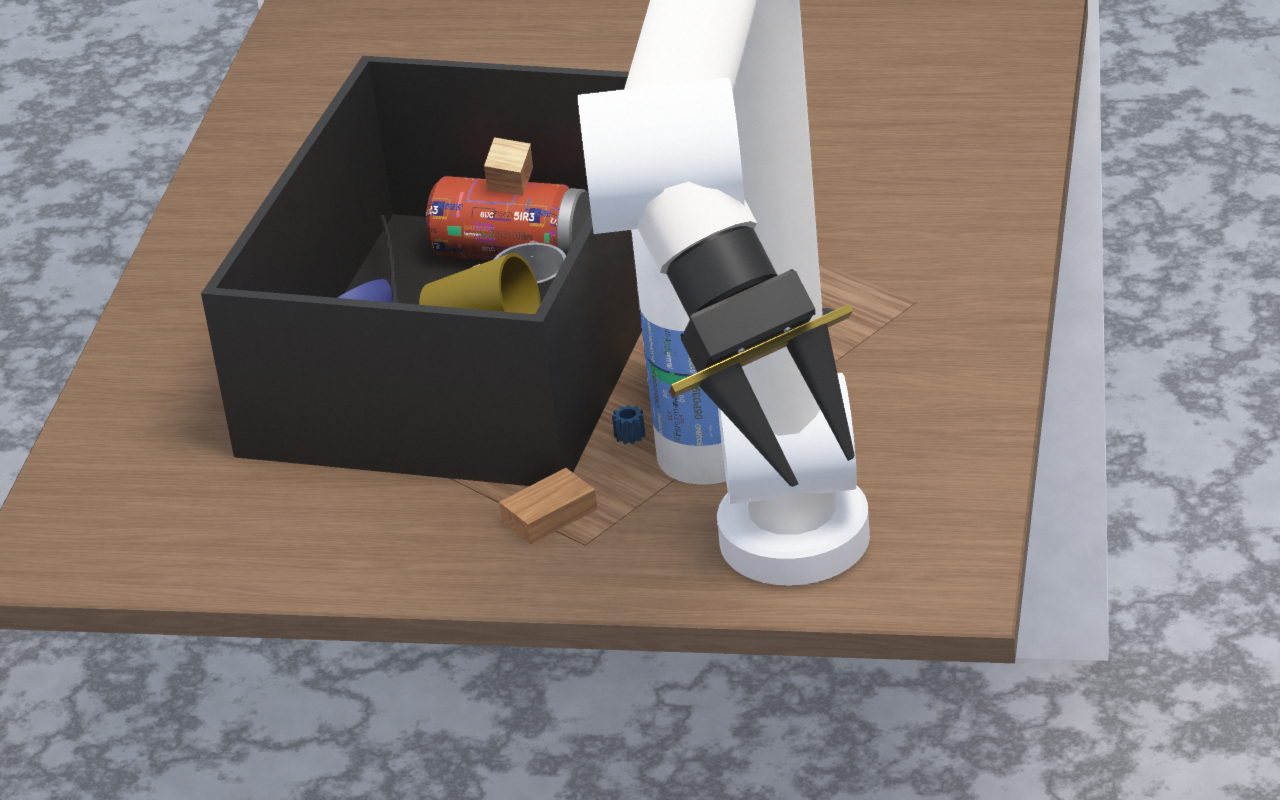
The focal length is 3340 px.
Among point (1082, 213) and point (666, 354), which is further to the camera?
point (1082, 213)

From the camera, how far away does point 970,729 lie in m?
3.843

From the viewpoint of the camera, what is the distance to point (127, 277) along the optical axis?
10.294 feet

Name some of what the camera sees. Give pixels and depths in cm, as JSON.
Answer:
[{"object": "jar", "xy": [501, 217], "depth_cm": 304.1}, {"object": "block", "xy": [548, 505], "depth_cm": 274.8}]

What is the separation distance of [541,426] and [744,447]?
0.748ft

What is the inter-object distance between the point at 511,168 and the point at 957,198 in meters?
0.424

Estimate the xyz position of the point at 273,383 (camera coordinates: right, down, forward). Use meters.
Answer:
(-0.309, -0.014, 2.819)

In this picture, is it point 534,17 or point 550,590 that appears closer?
point 550,590

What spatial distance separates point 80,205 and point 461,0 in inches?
63.22

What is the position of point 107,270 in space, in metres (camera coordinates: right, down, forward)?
(-0.770, -0.187, 4.832)

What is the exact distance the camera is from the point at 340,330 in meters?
2.765

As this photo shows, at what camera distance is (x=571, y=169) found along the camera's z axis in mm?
3090

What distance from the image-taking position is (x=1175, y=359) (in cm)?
440.4

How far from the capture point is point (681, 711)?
391.7cm

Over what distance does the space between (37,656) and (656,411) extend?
157.0 centimetres

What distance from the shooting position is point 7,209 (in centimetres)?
499.9

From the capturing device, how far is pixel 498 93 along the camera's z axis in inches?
120.59

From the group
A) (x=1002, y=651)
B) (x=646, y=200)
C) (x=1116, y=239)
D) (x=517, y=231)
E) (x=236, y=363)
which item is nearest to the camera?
(x=646, y=200)
